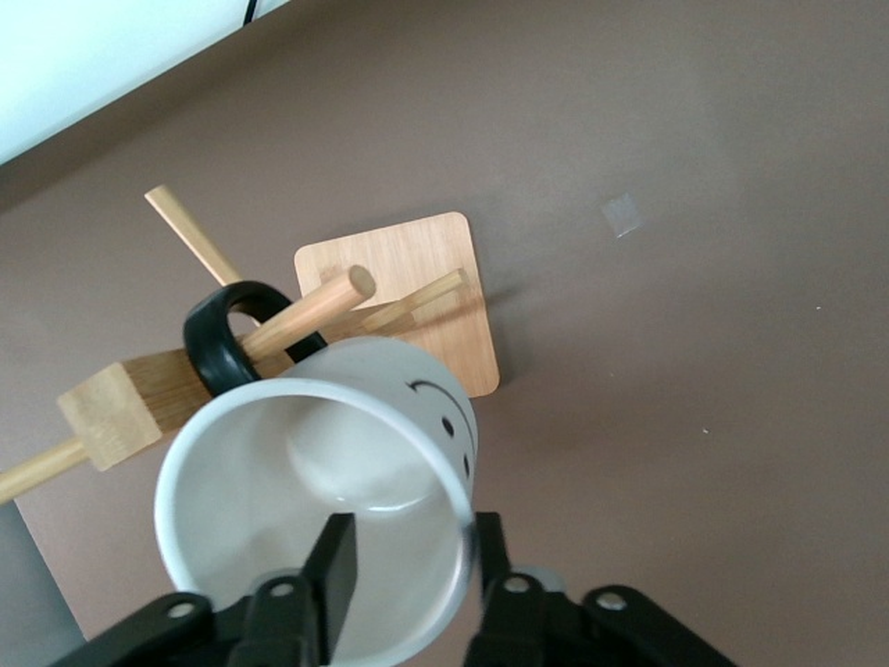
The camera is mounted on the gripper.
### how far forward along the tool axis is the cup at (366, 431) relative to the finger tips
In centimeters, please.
4.4 cm forward.

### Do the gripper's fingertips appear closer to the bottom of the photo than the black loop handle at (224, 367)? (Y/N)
Y.

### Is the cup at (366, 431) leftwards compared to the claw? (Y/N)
Y

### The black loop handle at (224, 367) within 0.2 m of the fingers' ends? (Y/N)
Y

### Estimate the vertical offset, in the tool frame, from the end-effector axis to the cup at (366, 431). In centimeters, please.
2.4 cm up.

